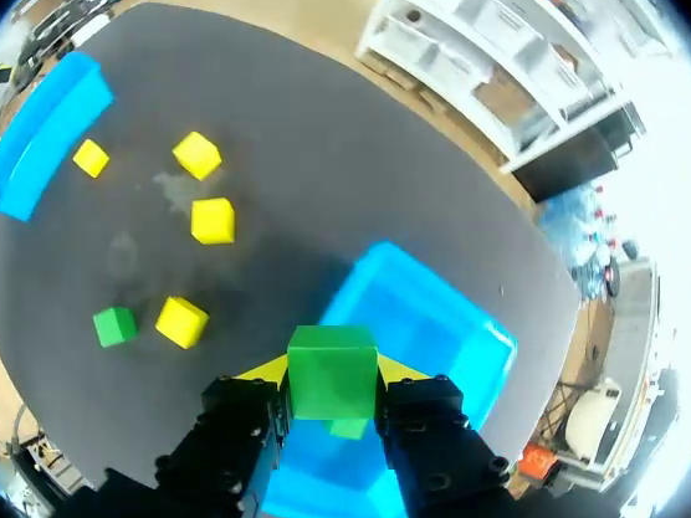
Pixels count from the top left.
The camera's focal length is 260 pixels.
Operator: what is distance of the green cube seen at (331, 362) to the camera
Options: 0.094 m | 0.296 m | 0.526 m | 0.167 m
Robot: 0.094 m
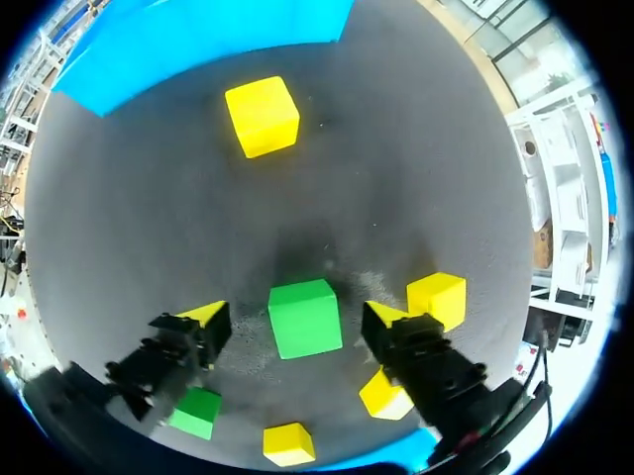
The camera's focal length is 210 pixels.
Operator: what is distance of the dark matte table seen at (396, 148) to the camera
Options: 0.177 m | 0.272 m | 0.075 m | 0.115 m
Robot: 0.115 m
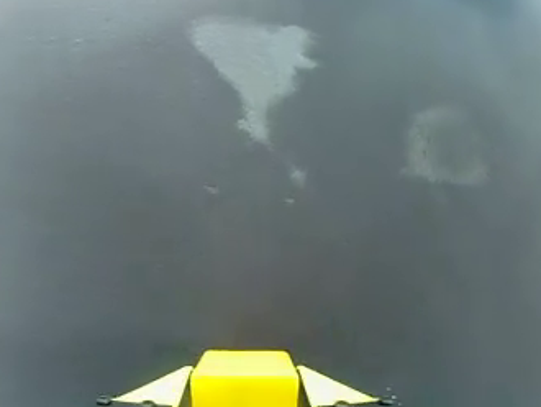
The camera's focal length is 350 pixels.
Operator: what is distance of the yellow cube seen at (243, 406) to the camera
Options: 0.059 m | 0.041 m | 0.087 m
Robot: 0.087 m
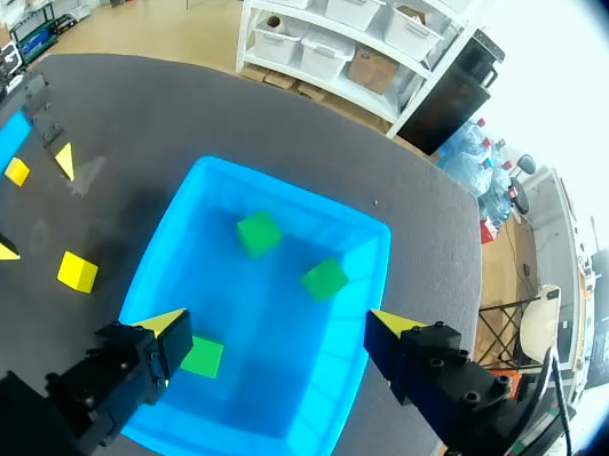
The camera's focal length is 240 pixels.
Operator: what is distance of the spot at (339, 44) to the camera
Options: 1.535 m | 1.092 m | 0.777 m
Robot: 1.092 m
